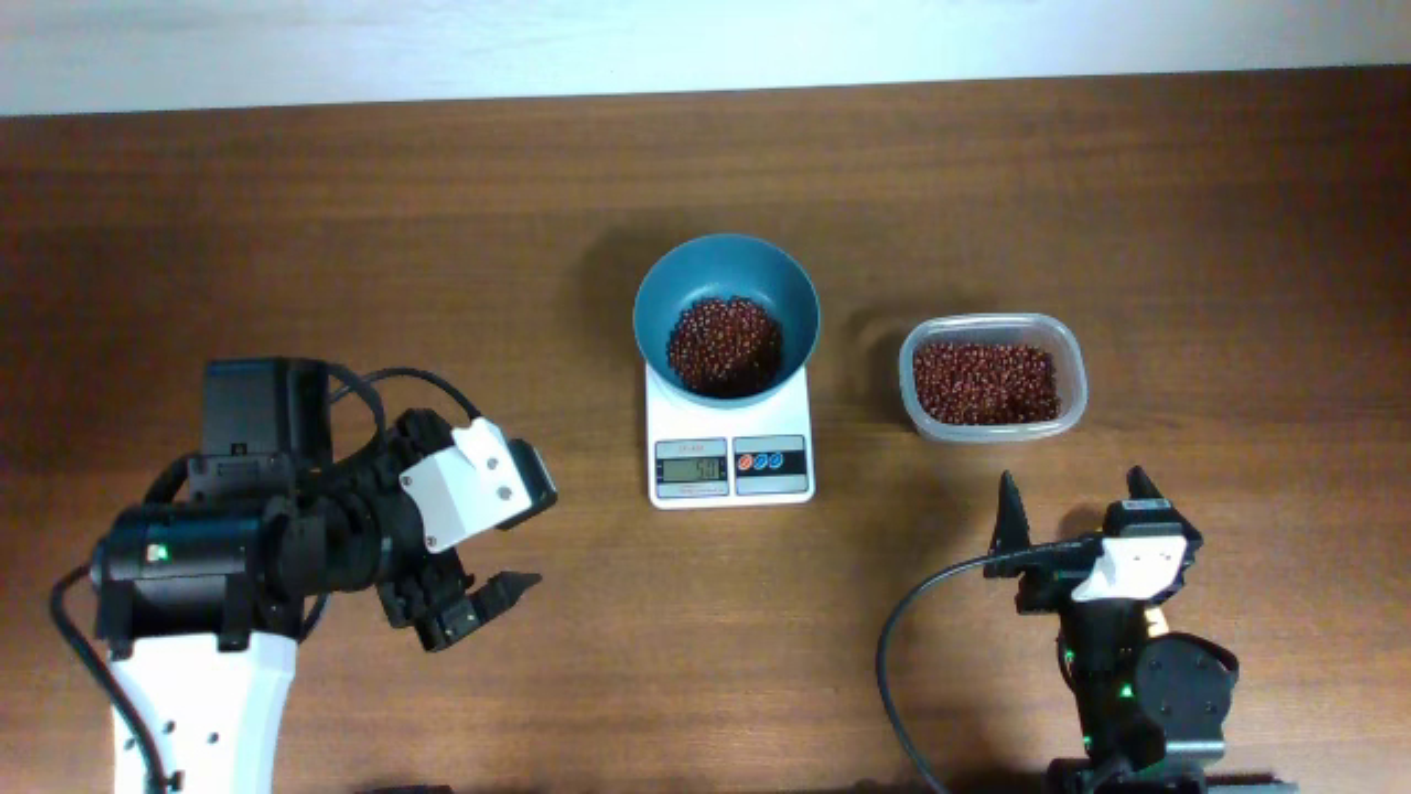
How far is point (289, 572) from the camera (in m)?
0.450
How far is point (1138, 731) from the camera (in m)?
0.615
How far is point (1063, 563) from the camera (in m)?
0.697
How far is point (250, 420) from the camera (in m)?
0.497
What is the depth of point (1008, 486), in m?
0.749
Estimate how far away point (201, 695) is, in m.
0.415
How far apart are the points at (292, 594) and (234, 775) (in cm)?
8.3
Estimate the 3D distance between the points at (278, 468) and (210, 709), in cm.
12.4
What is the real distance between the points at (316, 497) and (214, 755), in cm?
16.2
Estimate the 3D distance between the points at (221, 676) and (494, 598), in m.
0.197
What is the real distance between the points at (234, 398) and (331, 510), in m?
0.080
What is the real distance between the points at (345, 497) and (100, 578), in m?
0.133
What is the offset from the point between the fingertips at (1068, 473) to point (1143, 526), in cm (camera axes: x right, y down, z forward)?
5.3, 3.9, -0.9
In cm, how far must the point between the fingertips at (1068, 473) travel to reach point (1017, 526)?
8.1
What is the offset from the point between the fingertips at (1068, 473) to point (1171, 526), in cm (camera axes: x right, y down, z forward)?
5.4, 3.3, -5.4
